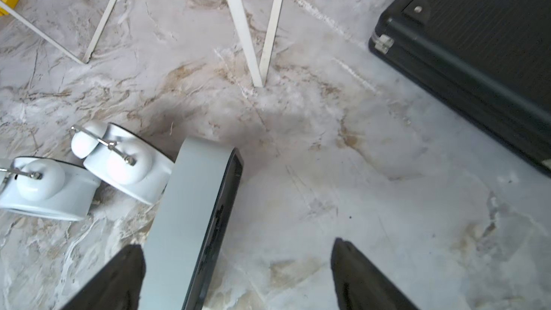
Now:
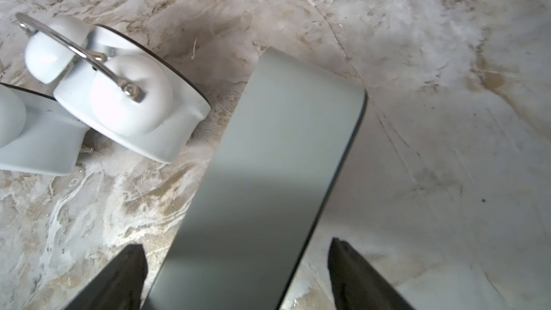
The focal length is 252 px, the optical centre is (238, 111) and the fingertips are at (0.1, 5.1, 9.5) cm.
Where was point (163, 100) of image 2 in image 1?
[146, 164]
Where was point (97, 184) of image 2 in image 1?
[101, 227]
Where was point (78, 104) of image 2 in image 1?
[98, 169]
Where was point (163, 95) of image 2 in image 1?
[146, 161]
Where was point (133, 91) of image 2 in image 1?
[130, 160]
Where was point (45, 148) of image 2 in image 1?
[73, 199]
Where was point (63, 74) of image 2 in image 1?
[91, 153]
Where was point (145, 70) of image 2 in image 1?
[136, 148]
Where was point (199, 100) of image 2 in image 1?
[168, 162]
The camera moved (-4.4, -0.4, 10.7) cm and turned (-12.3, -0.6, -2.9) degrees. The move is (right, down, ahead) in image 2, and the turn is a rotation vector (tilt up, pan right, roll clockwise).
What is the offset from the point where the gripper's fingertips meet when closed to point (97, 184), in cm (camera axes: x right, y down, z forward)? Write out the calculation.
Same point in image 1: (101, 227)
Lens distortion: small, but non-square pixels can throw off triangulation
Estimated depth ≈ 21.4 cm
Right of the camera ≈ -12.0 cm
Down from the camera ≈ 5.8 cm
Offset = (right, down, depth) − fingertips = (-12.0, 5.8, 21.4) − (0.1, 5.1, 9.5) = (-12.1, 0.7, 11.9) cm
Would the fingertips close on that exact spot? no
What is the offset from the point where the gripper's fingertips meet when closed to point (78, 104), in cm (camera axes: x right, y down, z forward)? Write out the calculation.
Same point in image 1: (98, 169)
Lens distortion: small
With the camera's turn undone = (98, 169) rotated by (12.3, 0.6, 2.9) degrees = (103, 107)
Disparity in x = 103 − 78 = 25 px
Pixels from centre = 103 − 238 = -135 px
Depth = (focal length × move right − pixels from centre × move ahead) / disparity = (252 × (-4.4) − (-135) × 10.7) / 25 = (-1108.8 − (-1444.5)) / 25 = 335.7 / 25 = 13.4 cm
Right of the camera = (x − centre x) × depth / focal length = (78 − 238) × 13.4 / 252 = -8.5 cm
Down from the camera = (y − centre y) × depth / focal length = (104 − 111) × 13.4 / 252 = -0.4 cm
Offset = (right, down, depth) − fingertips = (-8.5, -0.4, 13.4) − (0.1, 5.1, 9.5) = (-8.6, -5.5, 3.9) cm
Would the fingertips close on that exact spot? no
